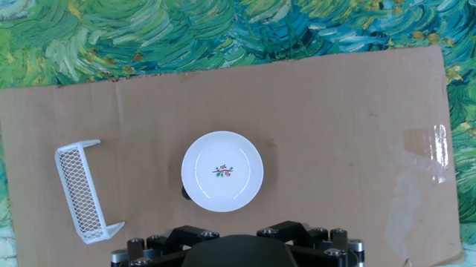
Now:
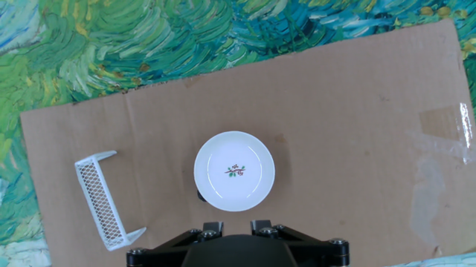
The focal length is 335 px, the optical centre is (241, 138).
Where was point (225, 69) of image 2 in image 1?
[222, 68]
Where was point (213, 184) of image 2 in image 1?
[199, 182]
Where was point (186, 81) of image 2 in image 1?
[181, 76]
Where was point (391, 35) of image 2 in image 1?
[384, 54]
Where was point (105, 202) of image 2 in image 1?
[88, 192]
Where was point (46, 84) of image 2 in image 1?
[29, 62]
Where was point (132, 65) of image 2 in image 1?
[126, 53]
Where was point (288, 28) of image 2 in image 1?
[288, 35]
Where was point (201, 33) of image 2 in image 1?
[200, 29]
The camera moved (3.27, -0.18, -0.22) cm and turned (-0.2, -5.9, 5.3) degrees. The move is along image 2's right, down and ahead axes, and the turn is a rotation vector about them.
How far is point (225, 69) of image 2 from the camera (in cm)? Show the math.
Match in image 1: (222, 68)
Lens distortion: small
Without the rotation = (222, 68) rotated by (0.2, 5.9, -5.3) degrees = (250, 67)
Parallax in x = 250 - 225 = 25 px
Pixels from centre = 250 - 241 = 9 px
Depth = (focal length · move right - pixels from centre · move ahead) / parallax = (335 · 3.27 - 9 · (-0.22)) / 25 = (1095.45 - (-1.98)) / 25 = 1097.43 / 25 = 43.9 cm
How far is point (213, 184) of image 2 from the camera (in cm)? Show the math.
Match in image 1: (199, 182)
Lens distortion: small
Without the rotation = (199, 182) rotated by (0.2, 5.9, -5.3) degrees = (238, 183)
Parallax in x = 238 - 213 = 25 px
Pixels from centre = 238 - 241 = -3 px
Depth = (focal length · move right - pixels from centre · move ahead) / parallax = (335 · 3.27 - (-3) · (-0.22)) / 25 = (1095.45 - 0.66) / 25 = 1094.79 / 25 = 43.8 cm
